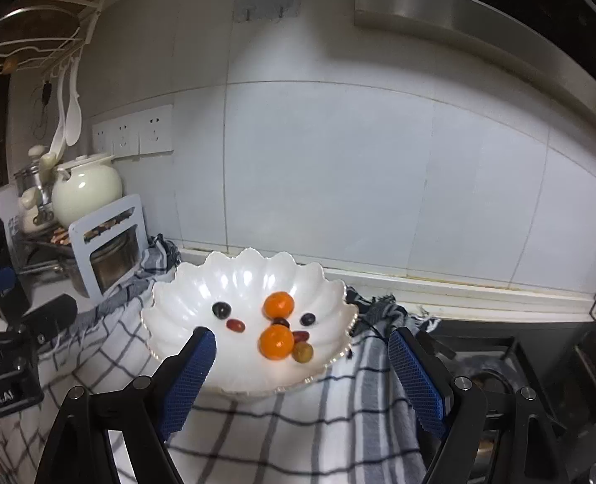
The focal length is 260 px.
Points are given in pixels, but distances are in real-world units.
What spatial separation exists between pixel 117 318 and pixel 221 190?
0.950 ft

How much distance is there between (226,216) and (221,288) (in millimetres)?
134

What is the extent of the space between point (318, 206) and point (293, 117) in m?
0.152

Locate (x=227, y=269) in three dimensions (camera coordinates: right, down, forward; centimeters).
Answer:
(-12.0, 4.6, 42.7)

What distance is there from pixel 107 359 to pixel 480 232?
2.110 ft

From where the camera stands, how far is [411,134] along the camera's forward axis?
0.346 m

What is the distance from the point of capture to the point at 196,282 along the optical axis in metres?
0.391

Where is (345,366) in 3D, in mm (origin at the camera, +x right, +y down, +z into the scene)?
(63, 165, 310)

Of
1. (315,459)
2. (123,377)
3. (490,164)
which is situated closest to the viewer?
(315,459)

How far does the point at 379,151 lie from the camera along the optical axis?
0.368 meters

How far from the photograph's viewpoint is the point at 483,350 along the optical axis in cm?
26.5

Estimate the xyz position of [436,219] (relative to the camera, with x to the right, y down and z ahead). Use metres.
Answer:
(0.235, -0.040, 0.393)

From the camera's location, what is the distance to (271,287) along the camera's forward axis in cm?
43.2

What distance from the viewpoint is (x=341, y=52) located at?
1.023ft

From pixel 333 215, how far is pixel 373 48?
28.9cm

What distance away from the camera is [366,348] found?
1.046ft

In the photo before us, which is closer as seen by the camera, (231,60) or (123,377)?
(123,377)

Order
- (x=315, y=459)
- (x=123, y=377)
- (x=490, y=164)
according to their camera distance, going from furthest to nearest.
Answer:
1. (x=490, y=164)
2. (x=123, y=377)
3. (x=315, y=459)

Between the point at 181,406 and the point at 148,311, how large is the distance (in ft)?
0.889

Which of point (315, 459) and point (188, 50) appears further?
point (188, 50)

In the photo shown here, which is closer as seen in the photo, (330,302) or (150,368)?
(150,368)

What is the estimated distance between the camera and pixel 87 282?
32.0 centimetres

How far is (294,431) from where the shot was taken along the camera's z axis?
0.221 m
